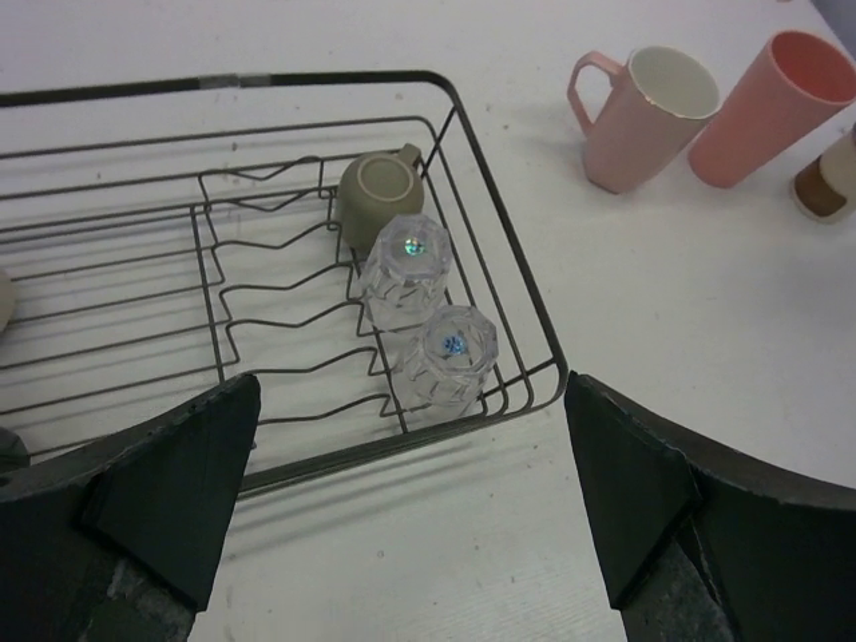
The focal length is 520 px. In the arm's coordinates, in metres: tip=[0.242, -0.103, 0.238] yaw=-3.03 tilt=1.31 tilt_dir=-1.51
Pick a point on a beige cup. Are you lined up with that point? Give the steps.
Beige cup: pixel (381, 187)
Spot straight below the gripper: (359, 511)
Error right in the picture ≈ -0.002 m
Error up in the picture ≈ 0.203 m
Picture right, in the arm's axes = (cos(yaw), sin(yaw)) = (cos(-3.03), sin(-3.03)) = (-0.994, -0.111)
Picture up, in the arm's axes = (-sin(yaw), cos(yaw)) = (0.111, -0.994)
Move = error right × picture right + error up × picture up = -0.002 × (-0.994, -0.111) + 0.203 × (0.111, -0.994) = (0.025, -0.202) m
New position = tip + move = (0.242, -0.103) + (0.025, -0.202) = (0.267, -0.305) m
Distance to move = √(0.025² + (-0.202)²) = 0.204 m
Lined up (within 0.02 m)? 0.204 ≥ 0.02, so no
